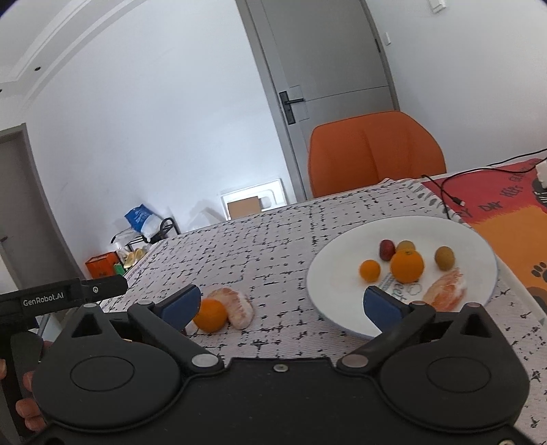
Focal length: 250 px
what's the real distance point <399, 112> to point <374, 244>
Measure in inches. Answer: approximately 27.3 in
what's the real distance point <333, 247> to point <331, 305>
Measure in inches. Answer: approximately 3.7 in
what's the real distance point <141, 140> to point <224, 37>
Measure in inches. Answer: approximately 40.0 in
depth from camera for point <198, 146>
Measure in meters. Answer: approximately 1.738 m
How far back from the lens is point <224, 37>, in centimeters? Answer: approximately 139.5 cm
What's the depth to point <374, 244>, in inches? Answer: approximately 12.4 in
